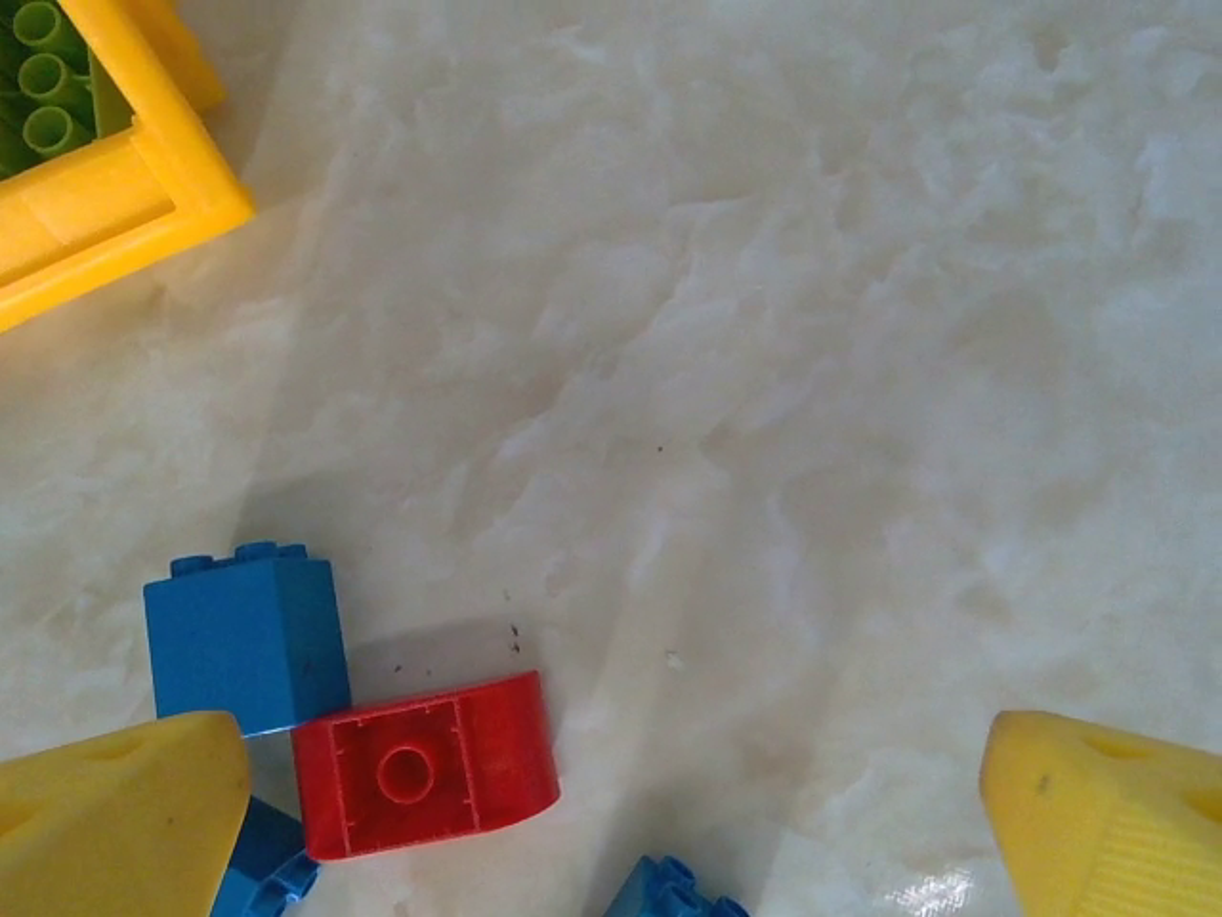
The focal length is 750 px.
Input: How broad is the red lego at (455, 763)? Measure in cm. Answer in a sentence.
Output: To fit around the red lego at (455, 763), the fingers should spread 3.2 cm.
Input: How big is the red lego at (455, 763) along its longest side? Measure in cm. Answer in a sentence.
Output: The estimate for the length of the red lego at (455, 763) is 5.9 cm.
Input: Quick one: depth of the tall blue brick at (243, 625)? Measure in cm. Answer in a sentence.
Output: The estimated depth of the tall blue brick at (243, 625) from the camera is 16.9 cm.
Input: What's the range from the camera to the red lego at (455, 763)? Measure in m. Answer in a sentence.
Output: The depth of the red lego at (455, 763) is 0.173 m.
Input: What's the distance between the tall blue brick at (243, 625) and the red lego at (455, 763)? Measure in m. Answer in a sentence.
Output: In the real scene, the tall blue brick at (243, 625) and the red lego at (455, 763) are separated by 0.058 m, point to point.
